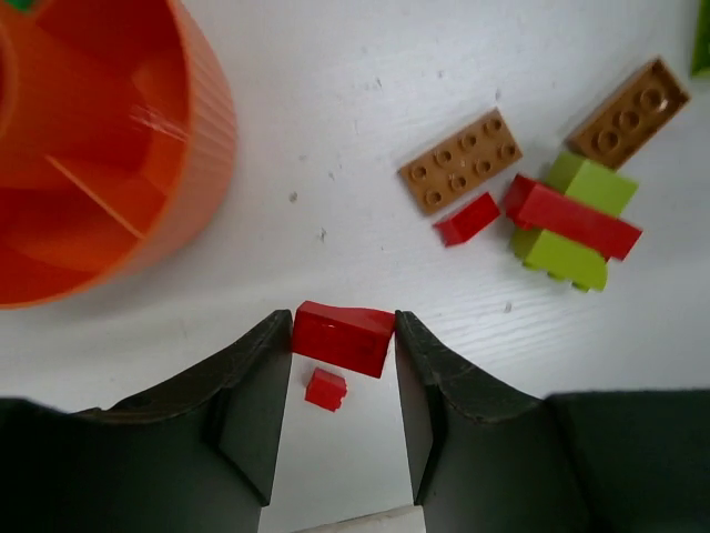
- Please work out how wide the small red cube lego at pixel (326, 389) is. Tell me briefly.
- The estimated width of the small red cube lego at pixel (326, 389) is 0.021 m.
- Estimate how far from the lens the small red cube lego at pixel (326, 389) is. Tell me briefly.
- From the lens, the small red cube lego at pixel (326, 389) is about 0.249 m away.
